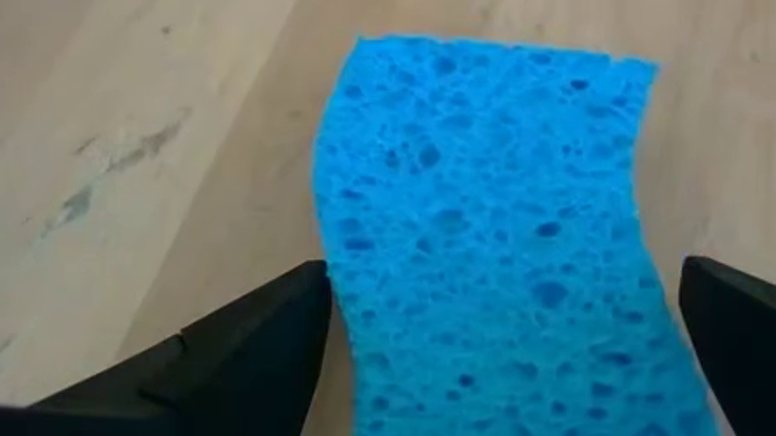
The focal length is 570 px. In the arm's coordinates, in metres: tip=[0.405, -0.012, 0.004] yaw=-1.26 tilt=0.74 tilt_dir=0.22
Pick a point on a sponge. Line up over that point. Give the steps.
Sponge: pixel (489, 210)
Spot straight below the gripper: (501, 277)
Error right in the image ≈ -0.004 m
Error up in the image ≈ 0.010 m
Image right, in the arm's axes = (cos(yaw), sin(yaw)) = (cos(-1.26), sin(-1.26)) = (0.306, -0.952)
Image up, in the arm's axes = (-sin(yaw), cos(yaw)) = (0.952, 0.306)
Move = error right × image right + error up × image up = -0.004 × (0.306, -0.952) + 0.010 × (0.952, 0.306) = (0.008, 0.007) m
Goal = tip + move = (0.405, -0.012) + (0.008, 0.007) = (0.413, -0.005) m
Length of the move = √(0.008² + 0.007²) = 0.011 m
Lined up before moving (within 0.02 m)? 0.011 < 0.02, so yes
